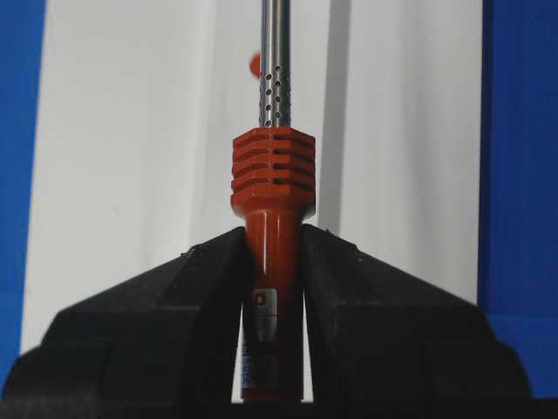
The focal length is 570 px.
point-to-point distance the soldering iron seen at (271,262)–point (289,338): 2 centimeters.
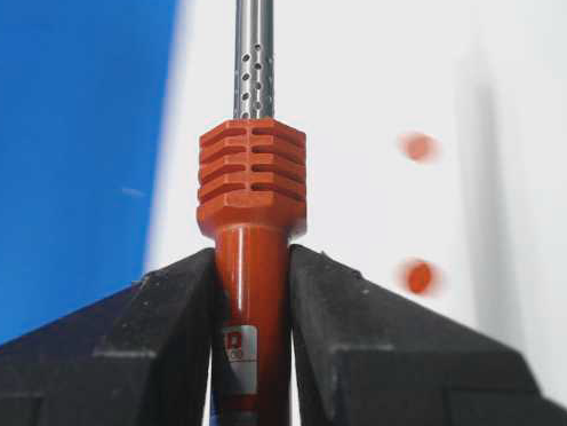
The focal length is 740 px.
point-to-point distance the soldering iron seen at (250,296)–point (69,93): 25 centimeters.
